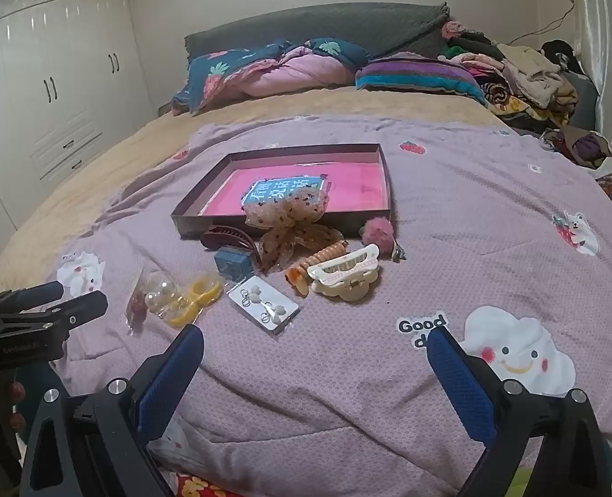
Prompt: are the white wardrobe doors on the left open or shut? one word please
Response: shut

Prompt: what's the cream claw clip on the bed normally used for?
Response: it's used for holding hair up or back.

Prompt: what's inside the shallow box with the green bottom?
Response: the bottom of the box is actually pink, not green, and there's a blue item with writing on it inside.

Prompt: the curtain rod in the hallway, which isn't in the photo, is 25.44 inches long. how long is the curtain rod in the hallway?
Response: the hallway curtain rod is 25.44 inches long.

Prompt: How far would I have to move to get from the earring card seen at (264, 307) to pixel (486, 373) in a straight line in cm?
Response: Best guess: 23.0 centimeters.

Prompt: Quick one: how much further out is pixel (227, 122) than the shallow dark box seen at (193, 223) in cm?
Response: Approximately 59.2 centimeters.

